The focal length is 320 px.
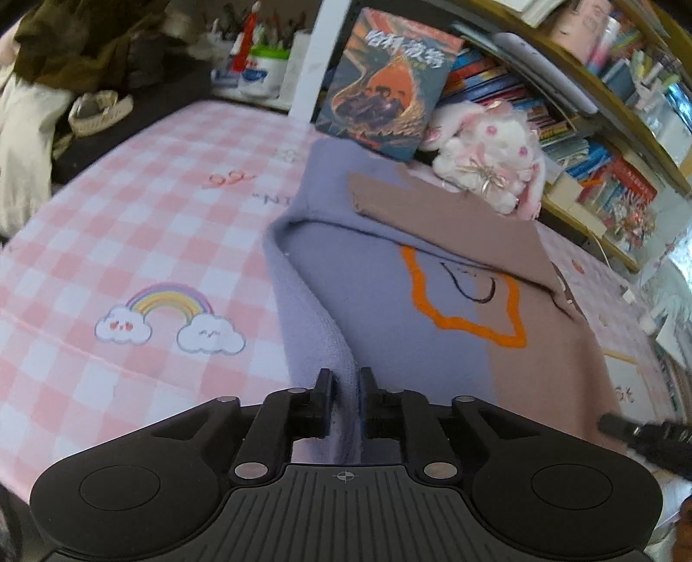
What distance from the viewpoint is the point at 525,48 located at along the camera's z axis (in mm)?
325

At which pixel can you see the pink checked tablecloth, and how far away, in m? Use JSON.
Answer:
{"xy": [129, 225], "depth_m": 0.228}

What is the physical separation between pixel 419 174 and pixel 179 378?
44.6 cm

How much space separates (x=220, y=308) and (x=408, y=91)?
413mm

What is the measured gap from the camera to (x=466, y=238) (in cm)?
34.3

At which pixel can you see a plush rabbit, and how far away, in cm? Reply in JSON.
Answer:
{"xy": [489, 159], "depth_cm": 43.8}

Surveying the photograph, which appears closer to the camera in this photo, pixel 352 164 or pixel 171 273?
pixel 171 273

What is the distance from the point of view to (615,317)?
0.437m

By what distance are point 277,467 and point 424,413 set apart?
4.5 centimetres

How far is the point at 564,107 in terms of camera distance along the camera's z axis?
422 millimetres

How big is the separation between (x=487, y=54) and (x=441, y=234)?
1.360 feet

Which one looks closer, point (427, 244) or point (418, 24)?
point (427, 244)

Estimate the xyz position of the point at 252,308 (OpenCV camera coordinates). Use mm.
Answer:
(-66, 7, 219)

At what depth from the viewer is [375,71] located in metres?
0.402

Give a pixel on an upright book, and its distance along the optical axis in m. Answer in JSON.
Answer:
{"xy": [389, 86], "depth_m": 0.409}

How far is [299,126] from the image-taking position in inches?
18.35

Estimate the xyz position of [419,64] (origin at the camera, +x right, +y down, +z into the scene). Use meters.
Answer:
(0.107, -0.349, 0.381)

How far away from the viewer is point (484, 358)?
0.248m

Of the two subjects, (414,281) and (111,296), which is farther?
(414,281)

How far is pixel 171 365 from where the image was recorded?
172 mm
